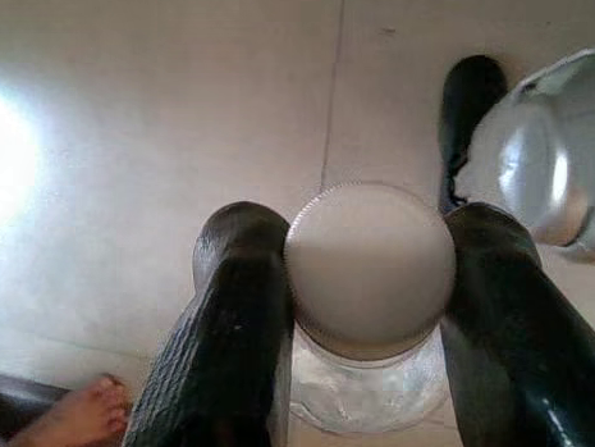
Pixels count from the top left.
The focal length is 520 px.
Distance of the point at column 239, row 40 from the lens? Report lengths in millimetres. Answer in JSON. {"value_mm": 629}
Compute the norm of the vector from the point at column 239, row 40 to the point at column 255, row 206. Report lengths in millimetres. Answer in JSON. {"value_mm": 578}
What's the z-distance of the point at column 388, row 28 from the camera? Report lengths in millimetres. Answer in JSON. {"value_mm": 593}
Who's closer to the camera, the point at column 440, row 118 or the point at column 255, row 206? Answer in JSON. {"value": "point at column 255, row 206"}
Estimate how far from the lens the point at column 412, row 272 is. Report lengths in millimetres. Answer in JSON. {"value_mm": 81}
